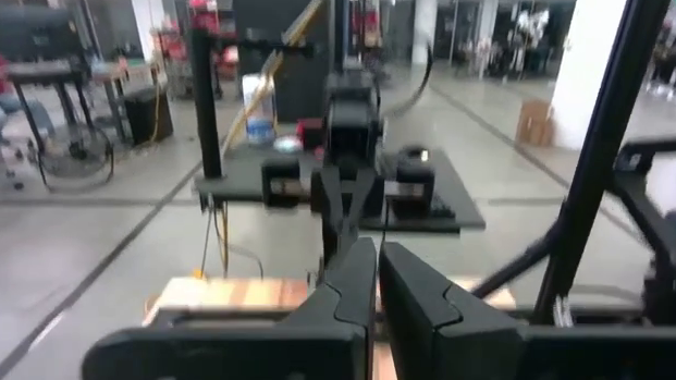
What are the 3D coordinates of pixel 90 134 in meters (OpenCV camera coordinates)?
(-2.461, -0.553, 3.527)

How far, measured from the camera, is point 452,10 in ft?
15.315

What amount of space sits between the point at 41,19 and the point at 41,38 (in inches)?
6.25

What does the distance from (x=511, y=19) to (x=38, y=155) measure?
561.6 centimetres

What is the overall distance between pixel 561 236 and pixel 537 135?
11.988 ft

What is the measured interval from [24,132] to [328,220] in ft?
14.540

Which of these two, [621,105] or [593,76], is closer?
[621,105]

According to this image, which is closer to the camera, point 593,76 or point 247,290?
point 247,290

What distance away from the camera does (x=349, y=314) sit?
62 mm

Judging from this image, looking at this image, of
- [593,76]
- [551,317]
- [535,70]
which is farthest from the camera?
[535,70]

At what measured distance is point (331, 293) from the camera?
0.231 ft

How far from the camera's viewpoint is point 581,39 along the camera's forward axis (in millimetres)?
3286

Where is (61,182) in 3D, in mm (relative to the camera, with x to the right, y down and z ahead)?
(-2682, -74, 3435)

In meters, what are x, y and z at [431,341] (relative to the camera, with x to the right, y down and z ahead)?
(0.016, 0.026, 0.060)

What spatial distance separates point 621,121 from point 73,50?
4.122 m

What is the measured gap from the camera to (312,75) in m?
2.096

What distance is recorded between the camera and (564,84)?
3472 mm

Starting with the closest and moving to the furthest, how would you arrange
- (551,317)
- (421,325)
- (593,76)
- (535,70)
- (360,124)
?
(421,325) < (360,124) < (551,317) < (593,76) < (535,70)

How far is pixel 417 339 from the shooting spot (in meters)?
0.067

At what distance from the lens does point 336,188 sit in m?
0.391

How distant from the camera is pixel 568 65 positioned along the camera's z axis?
3410 millimetres
